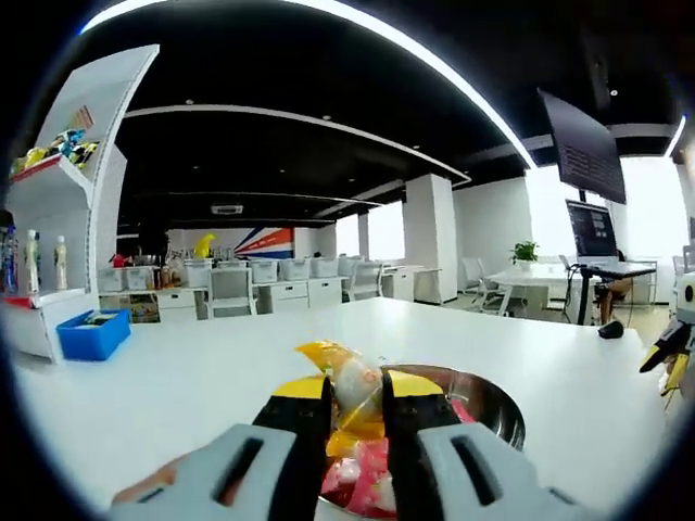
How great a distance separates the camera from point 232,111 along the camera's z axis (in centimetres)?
191.3

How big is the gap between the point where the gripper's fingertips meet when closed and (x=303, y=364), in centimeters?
37.4

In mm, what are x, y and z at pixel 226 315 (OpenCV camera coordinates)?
(-1227, 485, 1884)

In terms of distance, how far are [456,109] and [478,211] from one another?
8.947 ft

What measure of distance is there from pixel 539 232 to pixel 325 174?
14.231ft

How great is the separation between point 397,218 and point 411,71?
371.8 cm

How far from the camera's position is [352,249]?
5.83m

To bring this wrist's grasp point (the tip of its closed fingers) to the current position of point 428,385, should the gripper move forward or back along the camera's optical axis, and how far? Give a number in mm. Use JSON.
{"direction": "back", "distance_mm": 44}

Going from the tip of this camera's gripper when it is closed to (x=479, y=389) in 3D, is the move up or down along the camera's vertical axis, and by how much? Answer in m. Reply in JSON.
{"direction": "down", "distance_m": 0.078}

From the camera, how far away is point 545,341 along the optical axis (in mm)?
395

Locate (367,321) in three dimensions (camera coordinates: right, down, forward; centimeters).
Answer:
(4.0, 19.8, 76.8)

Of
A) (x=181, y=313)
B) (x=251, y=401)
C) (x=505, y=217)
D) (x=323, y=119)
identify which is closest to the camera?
(x=251, y=401)

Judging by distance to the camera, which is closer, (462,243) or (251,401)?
(251,401)

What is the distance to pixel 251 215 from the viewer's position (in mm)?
5709

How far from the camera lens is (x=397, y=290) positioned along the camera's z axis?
298.5 cm

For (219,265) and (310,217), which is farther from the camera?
(310,217)

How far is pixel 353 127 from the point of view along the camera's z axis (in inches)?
103.89

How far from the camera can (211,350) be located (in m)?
0.48

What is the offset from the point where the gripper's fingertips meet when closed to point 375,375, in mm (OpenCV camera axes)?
(11, -2, -32)

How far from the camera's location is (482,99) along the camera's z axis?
1632 mm

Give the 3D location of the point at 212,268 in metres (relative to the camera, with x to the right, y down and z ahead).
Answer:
(-1.329, 0.042, 1.822)

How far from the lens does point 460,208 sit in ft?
15.81

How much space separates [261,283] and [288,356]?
1768mm

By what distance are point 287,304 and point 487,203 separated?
4.43 meters

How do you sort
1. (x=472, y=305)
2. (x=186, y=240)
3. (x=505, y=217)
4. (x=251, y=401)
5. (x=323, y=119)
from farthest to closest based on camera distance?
(x=186, y=240) → (x=505, y=217) → (x=472, y=305) → (x=323, y=119) → (x=251, y=401)

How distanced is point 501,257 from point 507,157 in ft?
6.63

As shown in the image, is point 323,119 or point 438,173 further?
point 438,173
